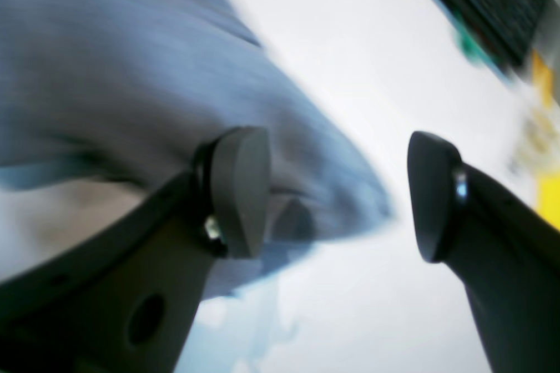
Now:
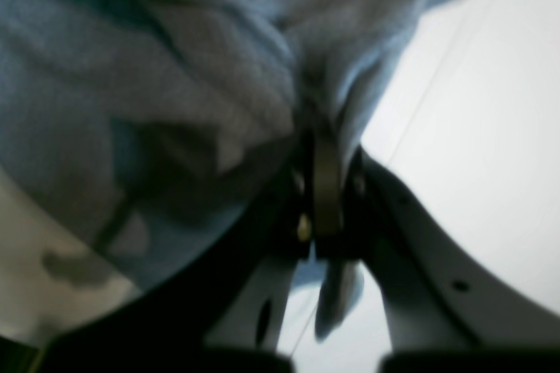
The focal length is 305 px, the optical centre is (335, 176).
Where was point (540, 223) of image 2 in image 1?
[418, 266]
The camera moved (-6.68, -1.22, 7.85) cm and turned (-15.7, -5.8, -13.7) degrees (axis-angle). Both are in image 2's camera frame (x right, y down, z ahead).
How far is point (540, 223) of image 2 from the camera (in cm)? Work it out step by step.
In image 1: (418, 266)
Lens distortion: small
With the camera's turn undone = (418, 266) rotated by (15.7, 5.8, 13.7) degrees = (433, 202)
Shift in x = 433 - 540 = -107 px
Pixels from centre = 433 - 335 = 98 px
Depth = (focal length × move right - pixels from centre × move ahead) / shift = (305 × (-6.68) - 98 × 7.85) / (-107) = (-2037.4 - 769.3) / (-107) = -2806.7 / (-107) = 26.2 cm
